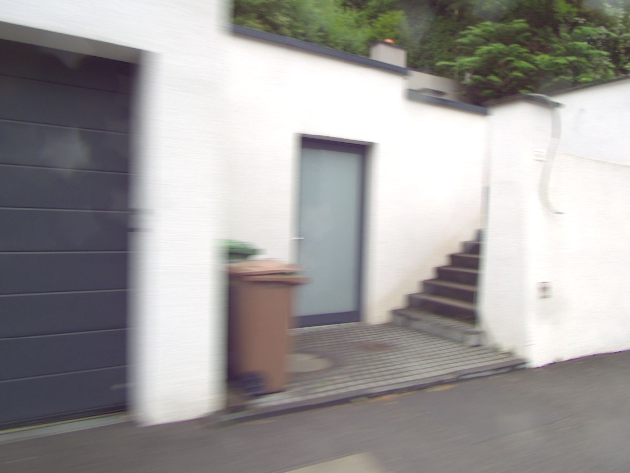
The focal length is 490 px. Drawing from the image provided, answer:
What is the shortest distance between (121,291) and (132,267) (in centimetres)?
19

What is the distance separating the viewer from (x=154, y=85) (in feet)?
9.92

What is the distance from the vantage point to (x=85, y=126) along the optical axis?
3.09m

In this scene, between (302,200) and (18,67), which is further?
(302,200)

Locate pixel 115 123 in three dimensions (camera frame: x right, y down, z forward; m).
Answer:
(-1.31, -0.71, 3.20)

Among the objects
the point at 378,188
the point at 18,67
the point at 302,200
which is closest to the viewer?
the point at 18,67

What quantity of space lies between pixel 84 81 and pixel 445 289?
4.64 meters

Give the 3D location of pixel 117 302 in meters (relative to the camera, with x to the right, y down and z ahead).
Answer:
(-1.32, 0.42, 3.27)

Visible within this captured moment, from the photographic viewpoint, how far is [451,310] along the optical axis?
226 inches

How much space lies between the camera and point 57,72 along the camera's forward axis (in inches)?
117

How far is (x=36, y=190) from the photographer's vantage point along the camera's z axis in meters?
2.97

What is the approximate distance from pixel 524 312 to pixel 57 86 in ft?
14.5

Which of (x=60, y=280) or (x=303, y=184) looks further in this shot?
(x=303, y=184)

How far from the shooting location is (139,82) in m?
2.96

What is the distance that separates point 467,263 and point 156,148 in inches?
186

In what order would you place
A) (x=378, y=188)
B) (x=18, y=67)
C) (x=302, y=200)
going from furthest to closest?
(x=378, y=188)
(x=302, y=200)
(x=18, y=67)

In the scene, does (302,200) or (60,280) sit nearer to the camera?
(60,280)

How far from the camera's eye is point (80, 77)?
3.11m

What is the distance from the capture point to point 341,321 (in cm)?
627

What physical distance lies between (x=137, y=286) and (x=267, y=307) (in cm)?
96

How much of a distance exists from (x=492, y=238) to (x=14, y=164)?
14.2ft

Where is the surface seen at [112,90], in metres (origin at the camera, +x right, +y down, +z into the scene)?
(-1.31, -0.91, 3.17)

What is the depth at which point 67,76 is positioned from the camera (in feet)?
9.94
